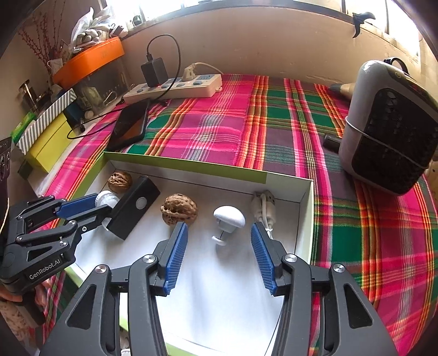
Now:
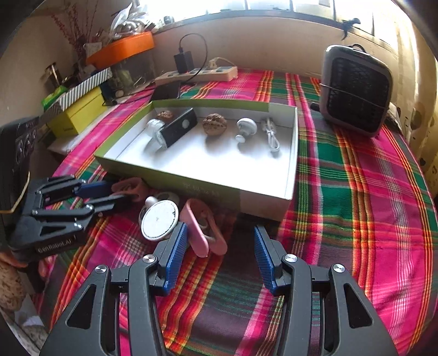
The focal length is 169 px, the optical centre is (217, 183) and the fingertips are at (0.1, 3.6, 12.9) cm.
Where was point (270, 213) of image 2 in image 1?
out of view
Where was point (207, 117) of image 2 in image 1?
[165, 204]
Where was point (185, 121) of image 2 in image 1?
[140, 200]
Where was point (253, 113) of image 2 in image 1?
[241, 183]
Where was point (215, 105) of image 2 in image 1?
[183, 168]
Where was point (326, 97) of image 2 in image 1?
[353, 146]
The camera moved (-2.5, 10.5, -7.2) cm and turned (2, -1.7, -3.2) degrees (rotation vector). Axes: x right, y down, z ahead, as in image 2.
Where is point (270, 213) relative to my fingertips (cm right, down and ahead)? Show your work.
Same point in image 1: out of view, so can't triangulate
Depth ≈ 12.9 cm
Right of the camera ≈ 4.2 cm
Down from the camera ≈ 2.3 cm
From the fingertips = (right, down, depth) - fingertips = (4.2, 2.3, 12.9) - (0.1, 3.6, 12.9) = (4.1, -1.3, 0.0) cm
If I closed now, would that point be between the fingertips? maybe
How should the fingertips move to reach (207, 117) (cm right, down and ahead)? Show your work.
Same point in image 1: (165, 204)
Lens distortion: small
With the camera's turn undone = (165, 204) rotated by (-2, 1.7, 3.2) degrees = (169, 207)
Parallax in y = 207 - 117 = 90 px
Pixels from centre = 207 - 183 = 24 px
Depth = (focal length × move down - pixels from centre × move ahead) / parallax = (169 × 10.5 - 24 × (-7.2)) / 90 = (1774.5 - (-172.8)) / 90 = 1947.3 / 90 = 21.6 cm
Right of the camera ≈ -1.4 cm
Down from the camera ≈ -9.0 cm
From the fingertips = (right, down, depth) - fingertips = (-1.4, -9.0, 21.6) - (0.1, 3.6, 12.9) = (-1.5, -12.6, 8.7) cm
If I closed now, would that point be between the fingertips? no
